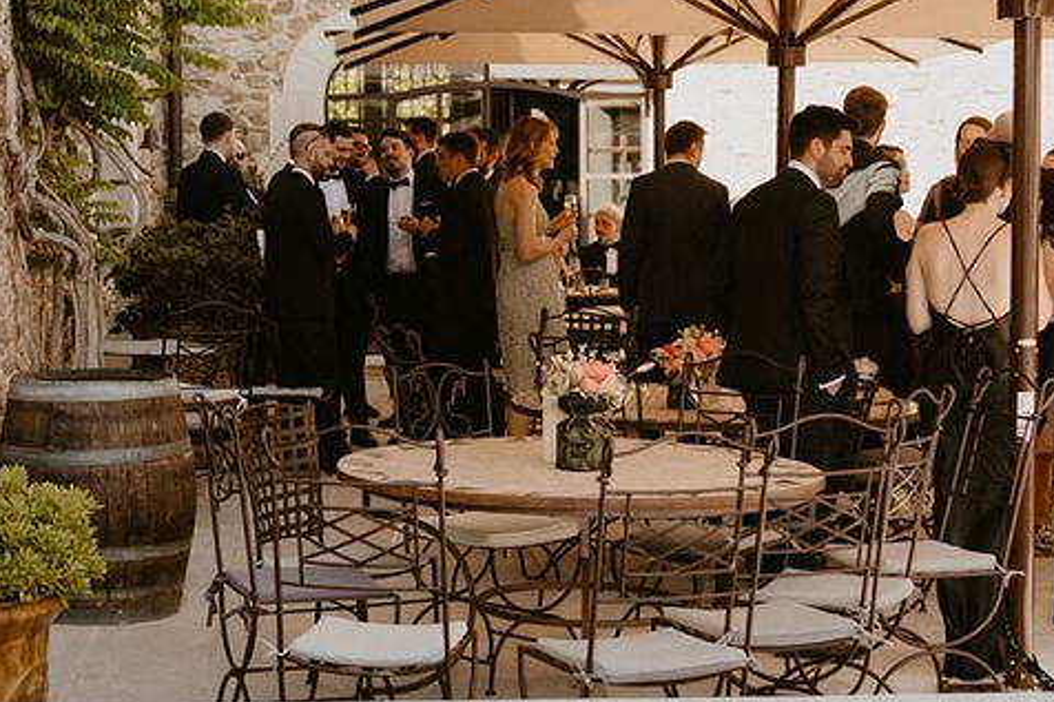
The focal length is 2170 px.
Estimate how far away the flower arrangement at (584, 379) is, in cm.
566.4
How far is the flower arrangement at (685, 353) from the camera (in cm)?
667.2
